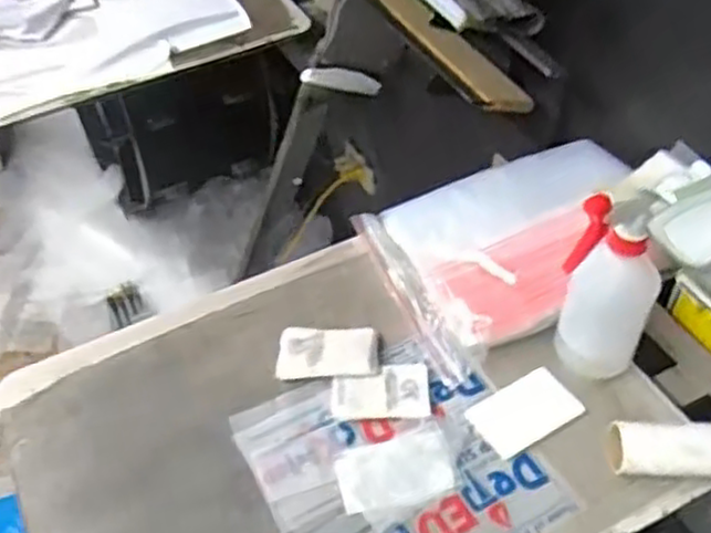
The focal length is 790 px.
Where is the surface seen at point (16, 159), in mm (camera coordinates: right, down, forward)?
(-1010, -318, 2308)

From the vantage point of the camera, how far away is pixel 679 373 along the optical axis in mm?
793

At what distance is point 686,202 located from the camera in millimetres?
796

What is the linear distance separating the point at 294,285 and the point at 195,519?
27.1cm

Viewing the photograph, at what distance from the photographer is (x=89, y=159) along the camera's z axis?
228.1 centimetres

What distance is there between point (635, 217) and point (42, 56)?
3.011 ft

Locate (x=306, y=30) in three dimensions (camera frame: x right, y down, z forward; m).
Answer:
(-0.076, -0.367, 1.229)

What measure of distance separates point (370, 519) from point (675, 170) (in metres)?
0.486

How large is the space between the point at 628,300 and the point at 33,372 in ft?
1.840

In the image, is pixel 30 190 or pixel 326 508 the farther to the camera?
pixel 30 190

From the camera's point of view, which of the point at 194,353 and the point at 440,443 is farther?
the point at 194,353

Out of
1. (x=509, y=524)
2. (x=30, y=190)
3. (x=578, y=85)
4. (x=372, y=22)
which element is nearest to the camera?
(x=509, y=524)

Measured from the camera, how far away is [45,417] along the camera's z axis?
2.419 feet

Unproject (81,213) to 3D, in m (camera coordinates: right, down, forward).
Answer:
(-0.691, -0.132, 1.962)

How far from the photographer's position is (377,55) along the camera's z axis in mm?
1175

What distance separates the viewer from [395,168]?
5.553 ft

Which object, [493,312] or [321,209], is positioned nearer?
[493,312]

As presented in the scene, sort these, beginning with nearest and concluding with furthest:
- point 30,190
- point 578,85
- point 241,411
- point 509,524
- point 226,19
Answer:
point 509,524 → point 241,411 → point 578,85 → point 226,19 → point 30,190

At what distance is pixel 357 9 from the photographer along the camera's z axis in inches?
42.34

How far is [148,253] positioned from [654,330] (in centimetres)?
145.0

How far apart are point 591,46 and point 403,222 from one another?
294mm

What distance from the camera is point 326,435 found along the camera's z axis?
0.726 m

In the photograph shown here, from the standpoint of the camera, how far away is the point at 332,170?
171.8 cm
